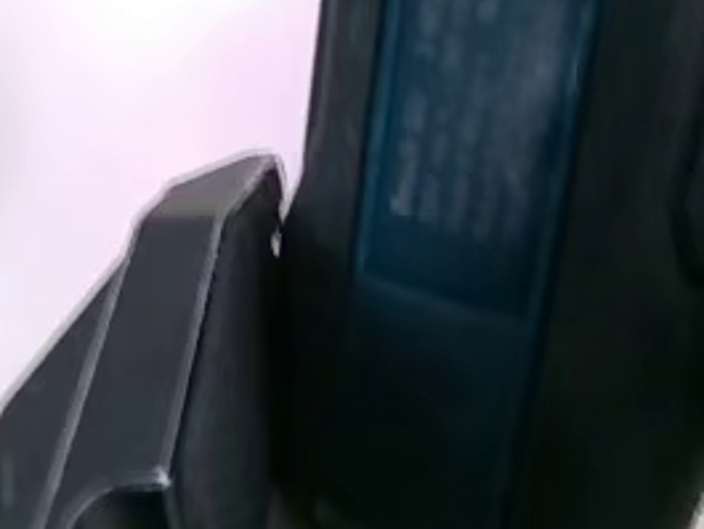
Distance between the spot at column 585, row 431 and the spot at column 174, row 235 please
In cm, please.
3.2
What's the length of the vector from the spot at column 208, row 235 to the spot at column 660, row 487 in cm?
3.8
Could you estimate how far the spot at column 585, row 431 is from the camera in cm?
7.5
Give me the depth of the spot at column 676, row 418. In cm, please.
7.7
